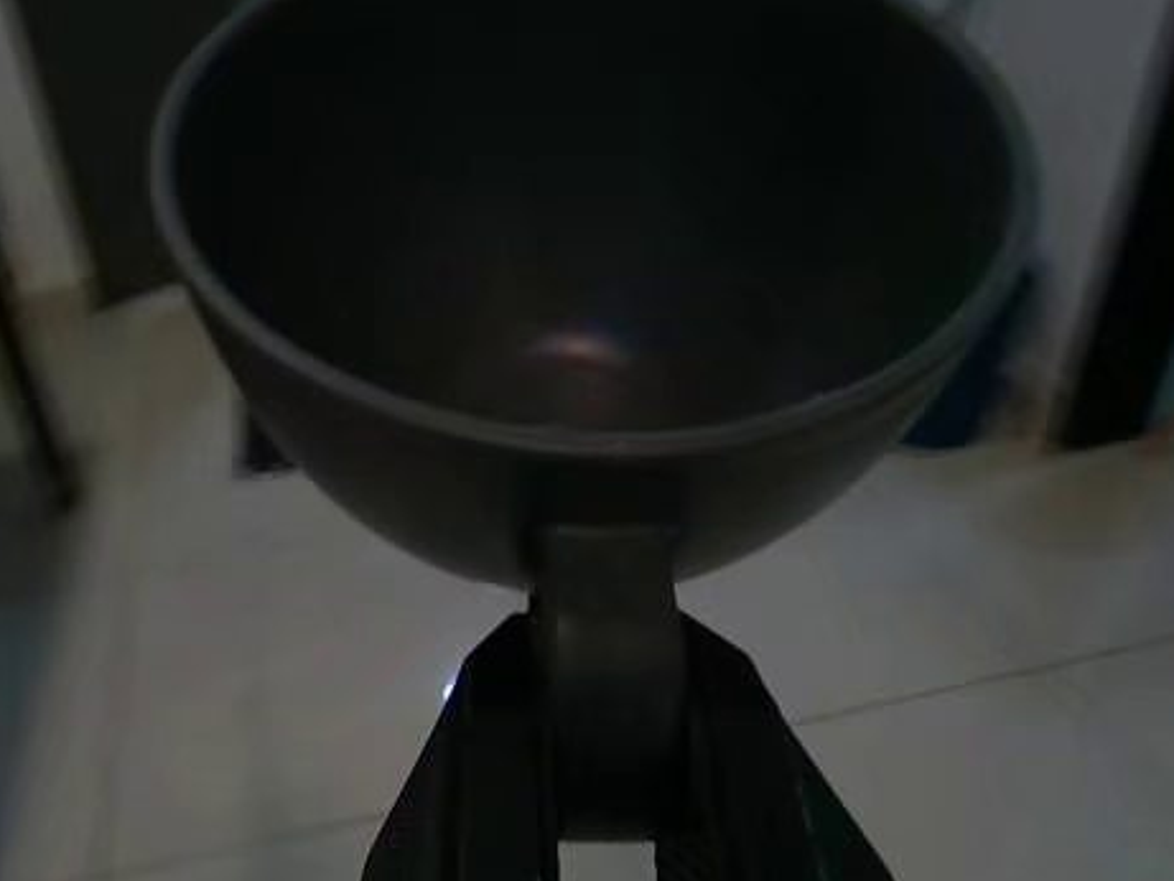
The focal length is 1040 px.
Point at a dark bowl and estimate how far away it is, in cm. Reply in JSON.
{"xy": [592, 222], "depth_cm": 15.4}
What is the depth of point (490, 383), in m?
0.16
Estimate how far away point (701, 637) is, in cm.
9.8
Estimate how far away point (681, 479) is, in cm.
8.6
